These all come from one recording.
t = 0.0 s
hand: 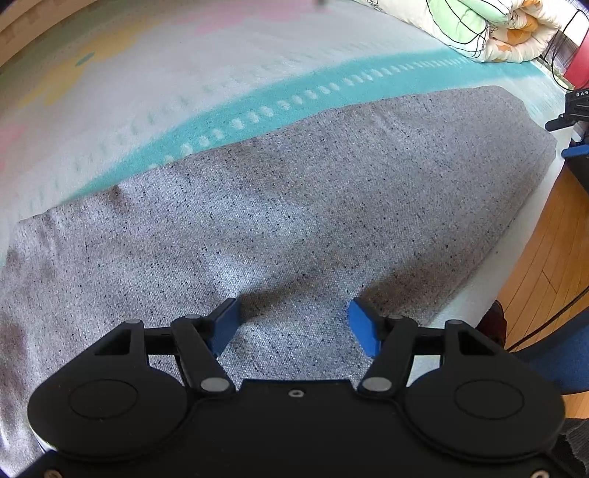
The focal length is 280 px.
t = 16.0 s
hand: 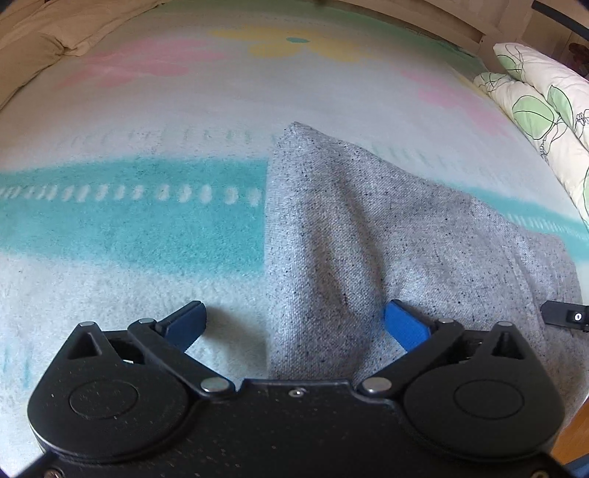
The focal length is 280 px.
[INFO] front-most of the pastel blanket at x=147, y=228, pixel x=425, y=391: pixel x=425, y=391
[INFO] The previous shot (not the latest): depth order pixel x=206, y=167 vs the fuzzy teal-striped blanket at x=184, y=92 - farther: the fuzzy teal-striped blanket at x=184, y=92
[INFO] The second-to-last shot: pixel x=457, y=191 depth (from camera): 20.2 cm
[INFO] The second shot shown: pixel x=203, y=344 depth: 14.1 cm
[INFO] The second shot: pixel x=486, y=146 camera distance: 37.6 cm
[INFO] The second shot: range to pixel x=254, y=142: 25.2 cm
